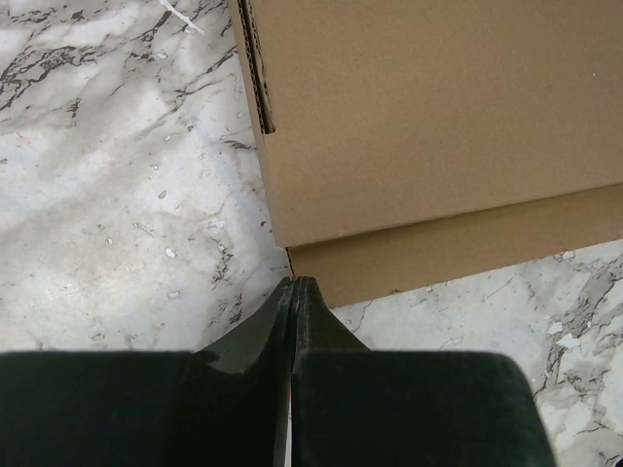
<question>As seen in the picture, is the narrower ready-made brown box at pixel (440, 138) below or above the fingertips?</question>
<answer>The narrower ready-made brown box at pixel (440, 138) appears above the fingertips in the picture.</answer>
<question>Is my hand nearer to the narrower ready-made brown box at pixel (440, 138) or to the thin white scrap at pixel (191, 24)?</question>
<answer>It's the narrower ready-made brown box.</answer>
